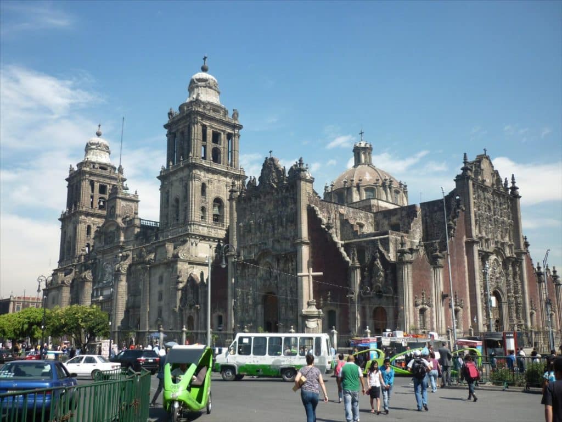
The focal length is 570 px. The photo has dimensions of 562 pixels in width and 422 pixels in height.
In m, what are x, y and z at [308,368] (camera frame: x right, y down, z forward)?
(0.63, 3.56, 12.88)

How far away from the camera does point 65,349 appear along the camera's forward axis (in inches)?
2215

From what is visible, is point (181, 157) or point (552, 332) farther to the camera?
point (181, 157)

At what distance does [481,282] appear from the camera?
163ft

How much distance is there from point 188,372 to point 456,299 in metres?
35.9

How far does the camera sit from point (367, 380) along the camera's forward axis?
1738 centimetres

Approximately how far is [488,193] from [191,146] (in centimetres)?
3604

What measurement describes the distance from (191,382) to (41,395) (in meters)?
6.65

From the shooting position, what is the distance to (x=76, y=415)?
9.85 metres

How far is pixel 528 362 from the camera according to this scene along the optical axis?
23.8 meters

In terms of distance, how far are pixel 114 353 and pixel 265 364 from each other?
79.0 feet

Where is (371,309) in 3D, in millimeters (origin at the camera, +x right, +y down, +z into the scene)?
(7021, 7572, 44031)

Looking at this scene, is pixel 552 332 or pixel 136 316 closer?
pixel 552 332

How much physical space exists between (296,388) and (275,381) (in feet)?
52.9

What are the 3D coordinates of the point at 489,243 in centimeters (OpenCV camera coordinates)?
(1905, 299, 5209)

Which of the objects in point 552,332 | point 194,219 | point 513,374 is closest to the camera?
point 513,374

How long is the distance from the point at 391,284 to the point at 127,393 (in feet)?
108

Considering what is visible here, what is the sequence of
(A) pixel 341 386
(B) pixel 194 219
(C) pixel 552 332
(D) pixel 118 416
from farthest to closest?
(B) pixel 194 219 > (C) pixel 552 332 > (A) pixel 341 386 > (D) pixel 118 416

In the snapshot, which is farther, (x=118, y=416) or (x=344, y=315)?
(x=344, y=315)

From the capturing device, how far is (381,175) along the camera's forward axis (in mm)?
70500

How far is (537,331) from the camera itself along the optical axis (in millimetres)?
55281

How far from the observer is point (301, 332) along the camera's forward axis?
4703 cm

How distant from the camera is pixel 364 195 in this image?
6862 cm
